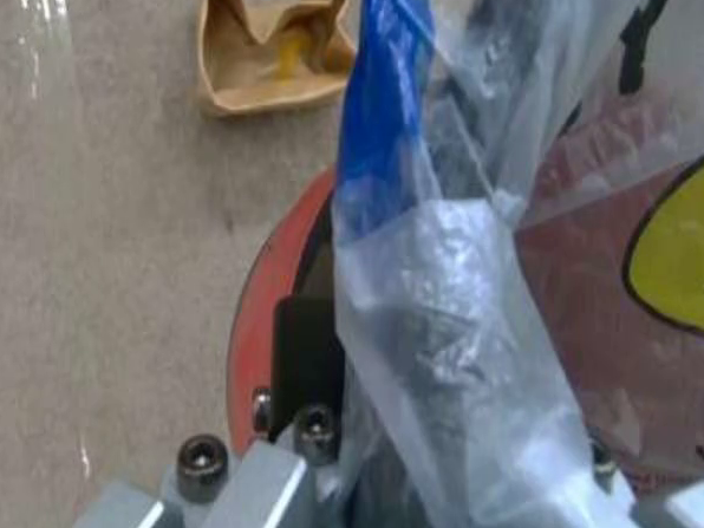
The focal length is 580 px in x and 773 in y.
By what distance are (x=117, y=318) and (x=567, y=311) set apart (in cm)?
35.6

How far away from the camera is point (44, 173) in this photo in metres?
0.434

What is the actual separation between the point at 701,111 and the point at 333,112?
0.426m

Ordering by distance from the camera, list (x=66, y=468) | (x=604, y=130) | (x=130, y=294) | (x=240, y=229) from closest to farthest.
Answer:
1. (x=604, y=130)
2. (x=66, y=468)
3. (x=130, y=294)
4. (x=240, y=229)

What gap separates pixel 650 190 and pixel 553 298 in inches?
1.33

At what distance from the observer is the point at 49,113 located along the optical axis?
446 mm

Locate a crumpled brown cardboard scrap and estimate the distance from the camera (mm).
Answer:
(269, 49), 502 mm

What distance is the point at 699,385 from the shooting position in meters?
0.166

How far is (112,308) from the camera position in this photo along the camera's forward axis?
1.410ft

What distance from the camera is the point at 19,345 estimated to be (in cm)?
40.0

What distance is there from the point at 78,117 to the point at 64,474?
0.700ft

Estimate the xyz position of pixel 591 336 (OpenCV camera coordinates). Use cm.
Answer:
(6.8, 1.6, 17.1)

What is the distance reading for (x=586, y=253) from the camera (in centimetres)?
16.0

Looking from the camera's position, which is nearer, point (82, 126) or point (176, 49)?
point (82, 126)

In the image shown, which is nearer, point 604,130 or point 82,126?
point 604,130

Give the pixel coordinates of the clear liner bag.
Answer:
(442,332)

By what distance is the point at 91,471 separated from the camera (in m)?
0.398

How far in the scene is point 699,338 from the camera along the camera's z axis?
16.1 centimetres

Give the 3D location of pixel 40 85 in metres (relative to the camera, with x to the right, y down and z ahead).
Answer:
(-0.253, -0.109, 0.449)
